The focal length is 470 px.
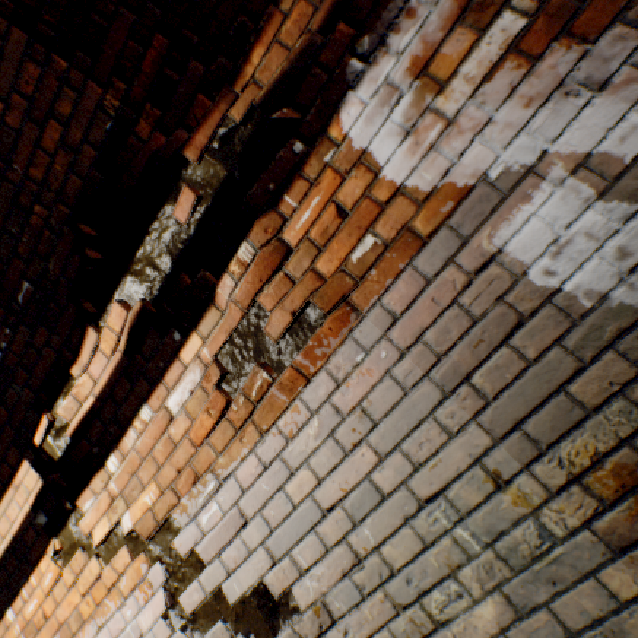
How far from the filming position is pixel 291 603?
1.74 m

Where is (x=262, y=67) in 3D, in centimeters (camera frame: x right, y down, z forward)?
(-22, -94, 175)

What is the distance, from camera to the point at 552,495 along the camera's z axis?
1.35 metres

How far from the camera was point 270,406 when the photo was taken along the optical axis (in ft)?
5.83

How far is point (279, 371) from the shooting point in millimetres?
1770

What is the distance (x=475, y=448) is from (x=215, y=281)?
3.70 feet

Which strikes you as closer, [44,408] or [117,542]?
[117,542]

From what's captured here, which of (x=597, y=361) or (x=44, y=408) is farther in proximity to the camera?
(x=44, y=408)

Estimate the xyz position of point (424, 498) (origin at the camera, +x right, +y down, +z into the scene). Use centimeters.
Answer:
(32, 57, 152)

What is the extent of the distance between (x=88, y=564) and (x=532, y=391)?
7.48 feet

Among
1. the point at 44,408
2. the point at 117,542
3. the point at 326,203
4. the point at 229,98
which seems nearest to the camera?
the point at 326,203

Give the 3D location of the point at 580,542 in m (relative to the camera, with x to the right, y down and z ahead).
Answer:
(0.68, 0.59, 1.32)

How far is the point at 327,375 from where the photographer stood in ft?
5.53

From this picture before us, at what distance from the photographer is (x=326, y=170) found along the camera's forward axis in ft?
5.53

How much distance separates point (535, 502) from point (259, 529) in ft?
3.28

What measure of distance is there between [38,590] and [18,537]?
0.33 m

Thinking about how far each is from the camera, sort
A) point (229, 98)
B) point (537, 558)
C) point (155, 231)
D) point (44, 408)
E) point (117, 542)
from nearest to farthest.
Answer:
point (537, 558) < point (229, 98) < point (155, 231) < point (117, 542) < point (44, 408)

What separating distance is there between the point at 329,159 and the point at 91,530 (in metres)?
2.14

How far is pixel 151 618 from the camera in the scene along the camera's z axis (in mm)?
2075

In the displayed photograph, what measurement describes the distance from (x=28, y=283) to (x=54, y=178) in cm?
57

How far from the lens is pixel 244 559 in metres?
1.85

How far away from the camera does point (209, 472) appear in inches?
76.4

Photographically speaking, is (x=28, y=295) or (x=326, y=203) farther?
(x=28, y=295)
